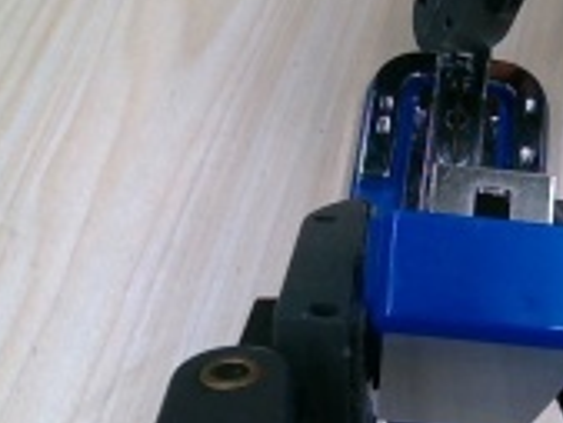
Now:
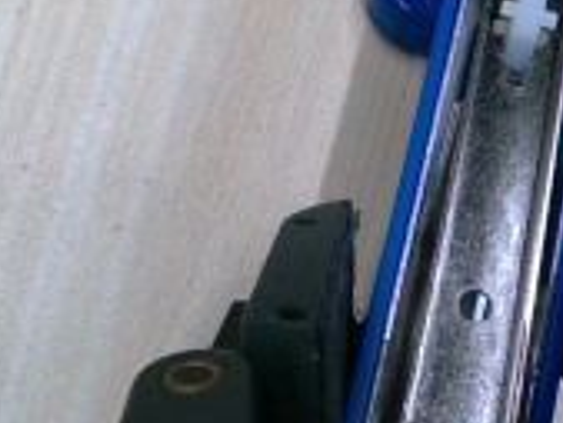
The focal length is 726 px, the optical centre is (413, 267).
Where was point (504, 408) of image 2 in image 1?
moved
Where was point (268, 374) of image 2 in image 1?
on the gripper
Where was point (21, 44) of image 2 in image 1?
out of view
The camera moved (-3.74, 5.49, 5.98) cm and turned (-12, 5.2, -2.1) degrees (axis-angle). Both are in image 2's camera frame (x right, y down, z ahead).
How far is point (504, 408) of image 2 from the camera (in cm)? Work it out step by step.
Same point in image 1: it moved, so can't triangulate
Depth by eye ≈ 8.7 cm
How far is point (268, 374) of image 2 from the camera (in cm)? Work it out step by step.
Same point in image 1: it moves with the camera, so can't triangulate
Depth by eye ≈ 7.5 cm
